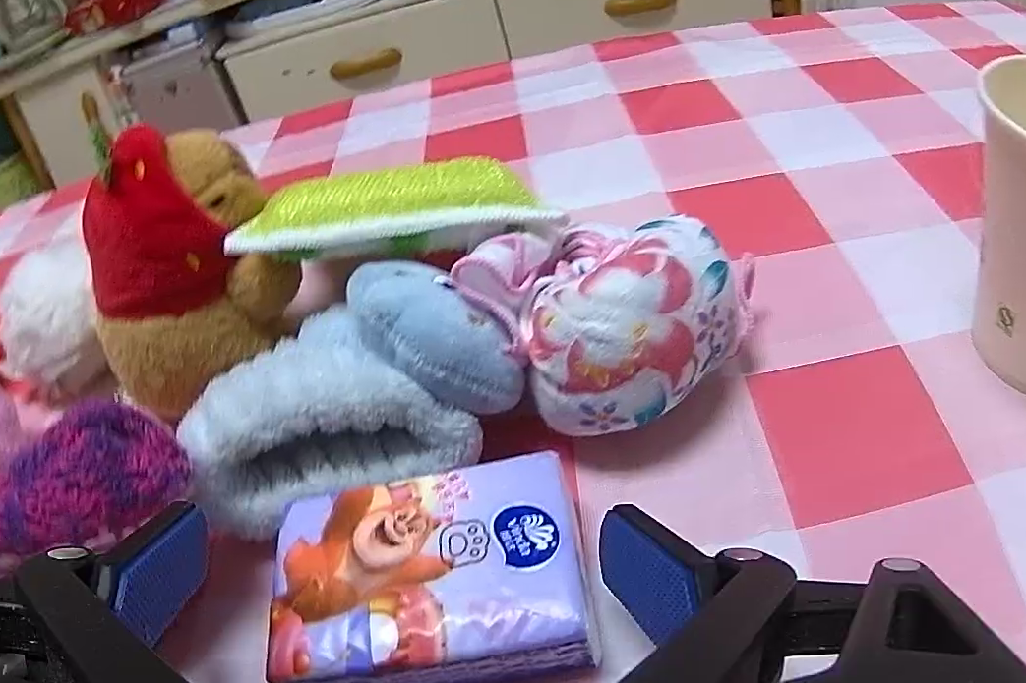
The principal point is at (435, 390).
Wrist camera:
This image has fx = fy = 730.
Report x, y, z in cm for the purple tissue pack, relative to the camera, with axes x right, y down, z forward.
(0.6, 4.9, 14.0)
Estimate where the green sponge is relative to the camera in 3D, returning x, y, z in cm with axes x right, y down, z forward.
(-0.5, -3.4, 19.2)
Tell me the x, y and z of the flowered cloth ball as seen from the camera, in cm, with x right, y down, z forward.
(4.9, 0.0, 15.4)
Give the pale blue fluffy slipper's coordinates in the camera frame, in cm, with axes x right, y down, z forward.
(-1.6, 2.2, 17.4)
